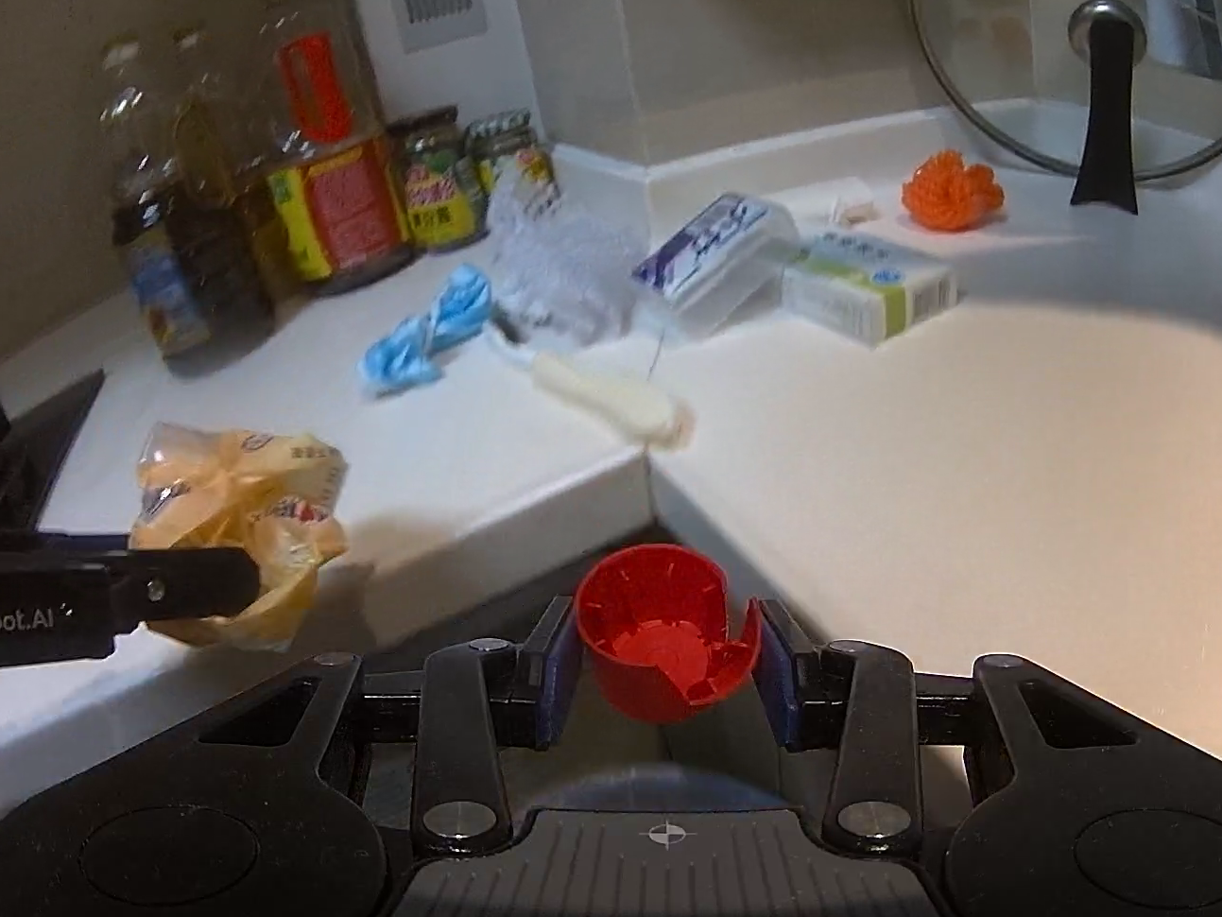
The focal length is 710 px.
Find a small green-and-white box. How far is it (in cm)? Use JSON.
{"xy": [869, 288], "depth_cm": 34.3}
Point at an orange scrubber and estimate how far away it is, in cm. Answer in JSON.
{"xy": [948, 195], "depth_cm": 44.7}
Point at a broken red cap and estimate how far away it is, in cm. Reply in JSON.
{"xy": [654, 626], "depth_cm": 14.4}
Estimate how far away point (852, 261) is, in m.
0.372
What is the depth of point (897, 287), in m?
0.339
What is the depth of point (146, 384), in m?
0.504
